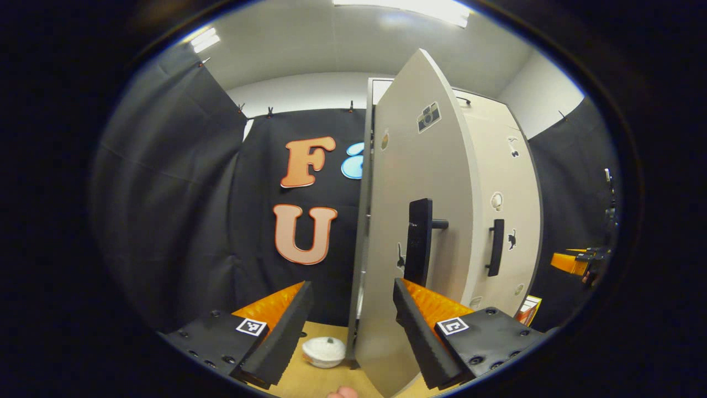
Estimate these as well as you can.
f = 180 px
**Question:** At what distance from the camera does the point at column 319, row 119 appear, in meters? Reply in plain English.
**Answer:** The point at column 319, row 119 appears at a camera distance of 1.046 m.

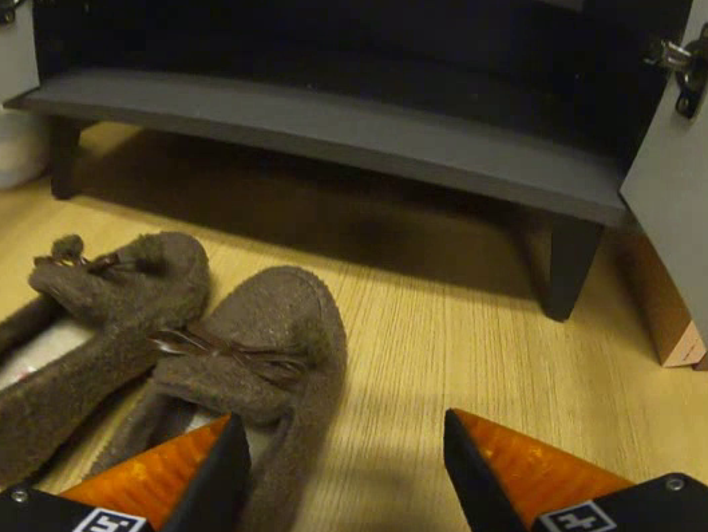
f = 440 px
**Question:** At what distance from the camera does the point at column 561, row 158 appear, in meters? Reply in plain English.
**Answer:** The point at column 561, row 158 appears at a camera distance of 0.277 m.

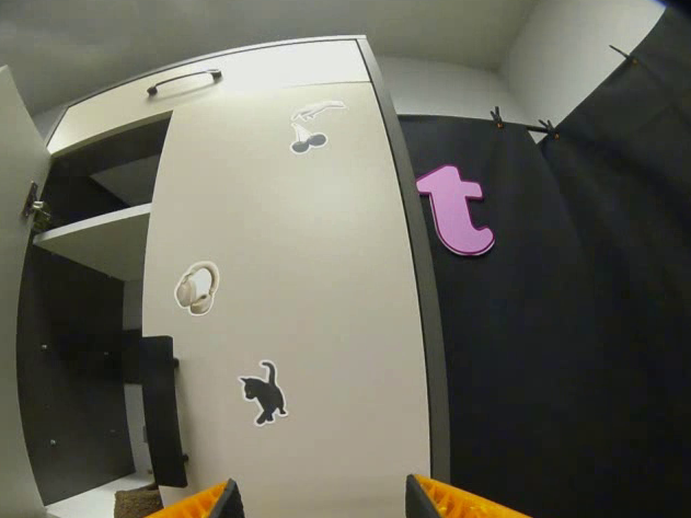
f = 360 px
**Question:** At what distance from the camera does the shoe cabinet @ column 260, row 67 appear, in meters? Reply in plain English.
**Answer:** The shoe cabinet @ column 260, row 67 appears at a camera distance of 0.417 m.

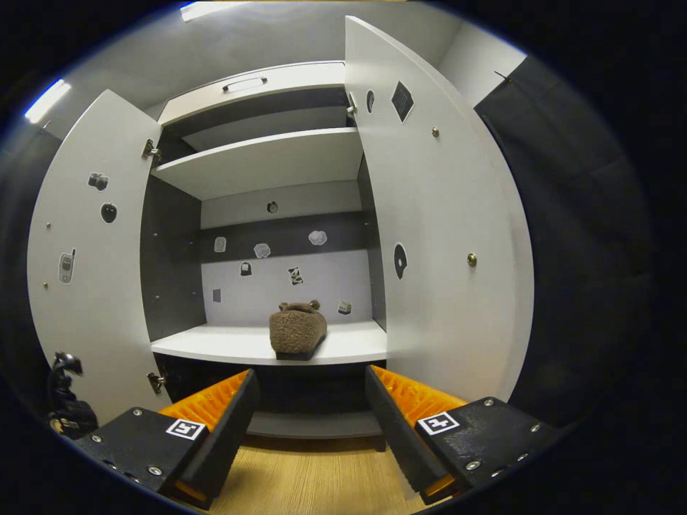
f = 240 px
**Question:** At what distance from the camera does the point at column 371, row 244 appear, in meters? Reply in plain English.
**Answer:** The point at column 371, row 244 appears at a camera distance of 0.591 m.

